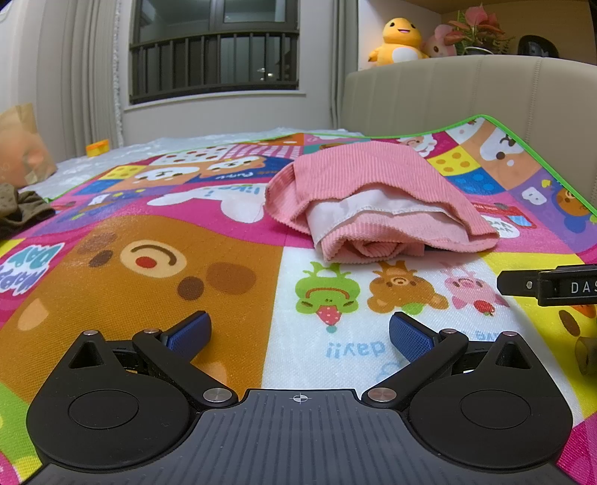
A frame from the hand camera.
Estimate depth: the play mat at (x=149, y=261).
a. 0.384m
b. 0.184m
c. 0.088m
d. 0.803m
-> b
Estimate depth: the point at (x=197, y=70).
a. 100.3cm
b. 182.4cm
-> b
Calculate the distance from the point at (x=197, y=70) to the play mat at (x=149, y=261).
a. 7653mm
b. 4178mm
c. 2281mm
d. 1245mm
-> c
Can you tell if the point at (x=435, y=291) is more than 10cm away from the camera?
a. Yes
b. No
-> a
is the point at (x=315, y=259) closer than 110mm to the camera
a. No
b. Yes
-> a
